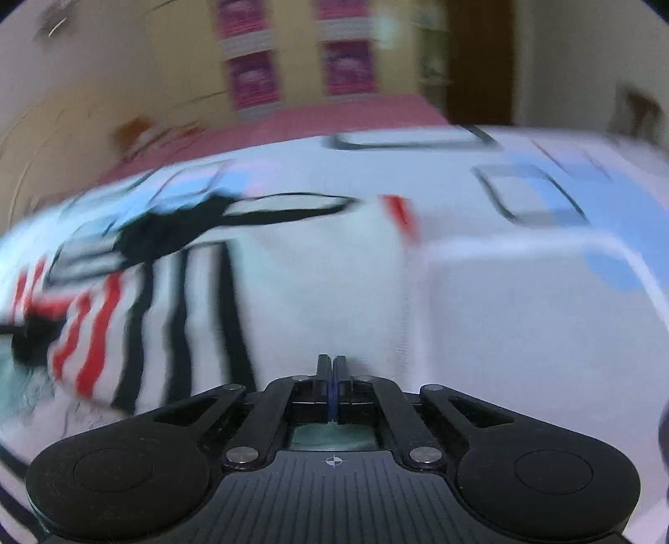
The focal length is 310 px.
<question>Which object lies further away from the lens, pixel (279, 257) or pixel (402, 441)? Answer in a sentence.</question>
<answer>From the camera's viewpoint, the farther of pixel (279, 257) and pixel (402, 441) is pixel (279, 257).</answer>
<question>What's nearer the camera in this picture, pixel (504, 326) or pixel (442, 253)? Answer in a sentence.</question>
<answer>Between pixel (504, 326) and pixel (442, 253), the one closer to the camera is pixel (504, 326).</answer>
<question>Roughly how much farther back than pixel (469, 522) is pixel (77, 214)? I need it in meters. Answer in a sentence.</question>
<answer>Behind pixel (469, 522), at a greater camera distance, sits pixel (77, 214), by 0.476 meters.</answer>
<question>At what distance from the camera does pixel (343, 149) appear? I need it in meters. Answer in a sentence.</question>
<answer>Measured from the camera, pixel (343, 149) is 0.475 meters away.</answer>
